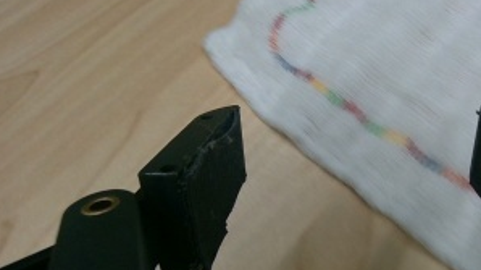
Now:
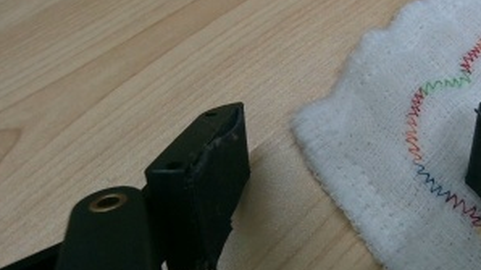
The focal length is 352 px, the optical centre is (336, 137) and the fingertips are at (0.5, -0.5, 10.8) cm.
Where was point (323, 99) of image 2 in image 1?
[222, 27]
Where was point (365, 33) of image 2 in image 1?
out of view
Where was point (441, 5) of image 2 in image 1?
out of view
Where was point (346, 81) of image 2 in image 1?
[235, 16]
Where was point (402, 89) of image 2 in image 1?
[269, 15]
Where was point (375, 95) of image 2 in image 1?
[252, 21]
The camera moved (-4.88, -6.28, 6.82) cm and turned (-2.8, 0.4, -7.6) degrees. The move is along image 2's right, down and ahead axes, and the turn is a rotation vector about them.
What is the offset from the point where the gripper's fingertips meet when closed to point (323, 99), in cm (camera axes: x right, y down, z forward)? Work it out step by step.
Match in image 1: (222, 27)
Lens distortion: small
With the camera's turn undone = (222, 27) rotated by (2.8, -0.4, 7.6) degrees = (234, -7)
Parallax in y = -7 - 99 = -106 px
Pixels from centre = -7 - 137 = -144 px
Depth = (focal length * move down - pixels from centre * move ahead) / parallax = (352 * (-6.28) - (-144) * 6.82) / (-106) = (-2210.56 - (-982.08)) / (-106) = -1228.48 / (-106) = 11.6 cm
Right of the camera = (x - centre x) * depth / focal length = (323 - 336) * 11.6 / 352 = -0.4 cm
Down from the camera = (y - centre y) * depth / focal length = (99 - 137) * 11.6 / 352 = -1.3 cm
Offset = (right, down, depth) - fingertips = (-0.4, -1.3, 11.6) - (0.5, -0.5, 10.8) = (-0.9, -0.8, 0.8) cm
Between the fingers? maybe
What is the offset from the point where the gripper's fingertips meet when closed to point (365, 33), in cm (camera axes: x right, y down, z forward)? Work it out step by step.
Match in image 1: out of view, so can't triangulate
Depth ≈ 12.6 cm
Right of the camera = (x - centre x) * depth / focal length = (365 - 336) * 12.6 / 352 = 1.0 cm
Down from the camera = (y - centre y) * depth / focal length = (33 - 137) * 12.6 / 352 = -3.7 cm
Offset = (right, down, depth) - fingertips = (1.0, -3.7, 12.6) - (0.5, -0.5, 10.8) = (0.5, -3.2, 1.8) cm
Between the fingers? no
